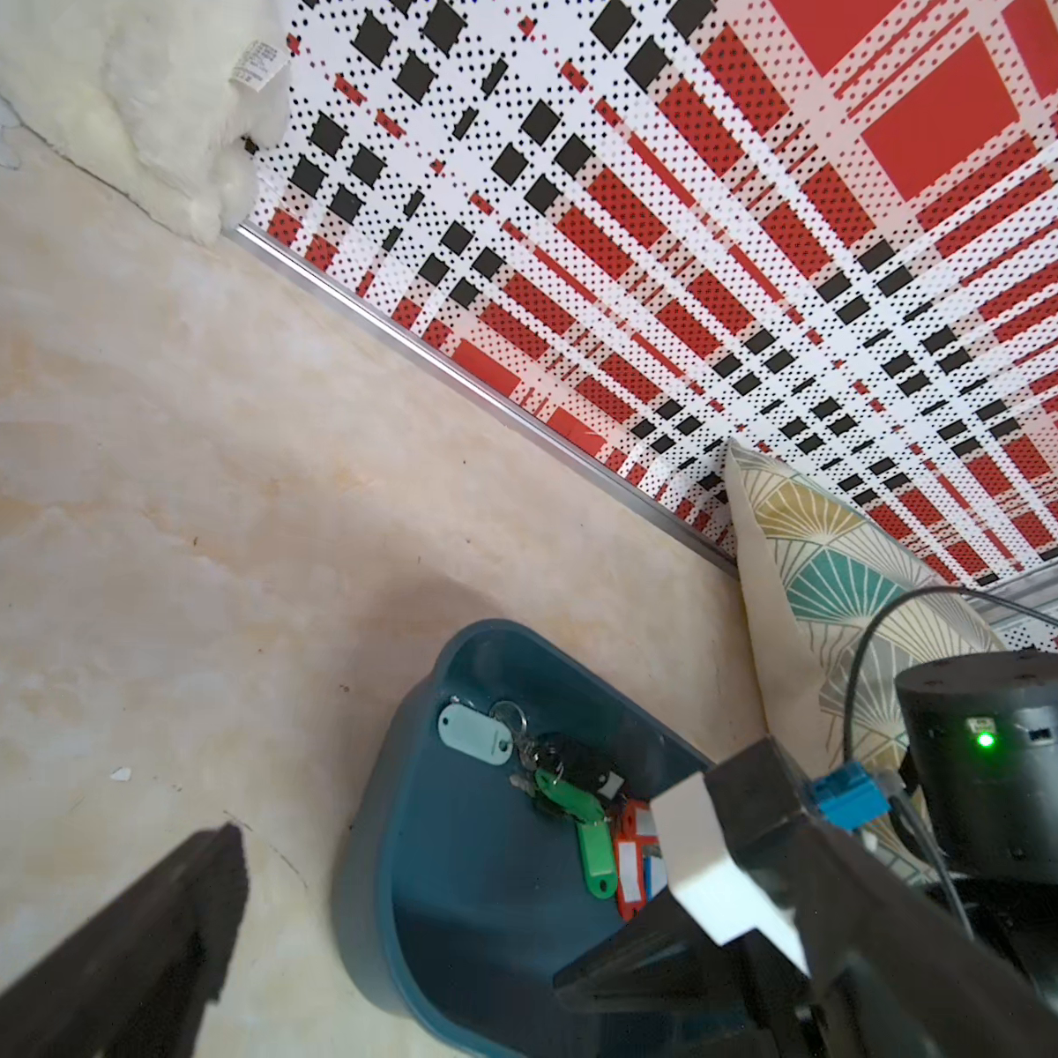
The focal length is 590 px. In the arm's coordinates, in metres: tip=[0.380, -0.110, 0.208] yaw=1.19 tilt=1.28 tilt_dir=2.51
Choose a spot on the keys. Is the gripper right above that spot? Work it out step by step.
Keys: at (561, 798)
Spot straight below the gripper: (161, 977)
Offset right in the image ≈ 0.185 m
Offset up in the image ≈ 0.090 m
Image right, in the arm's axes = (cos(yaw), sin(yaw)) = (cos(1.19), sin(1.19)) = (0.372, 0.928)
Image up, in the arm's axes = (-sin(yaw), cos(yaw)) = (-0.928, 0.372)
Move = offset right · image right + offset up · image up = 0.185 · (0.372, 0.928) + 0.090 · (-0.928, 0.372) = (-0.015, 0.205) m
Target = tip + move = (0.380, -0.110) + (-0.015, 0.205) = (0.365, 0.095) m
Distance to move = √((-0.015)² + 0.205²) = 0.206 m
Lined up (within 0.02 m)? 0.206 ≥ 0.02, so no
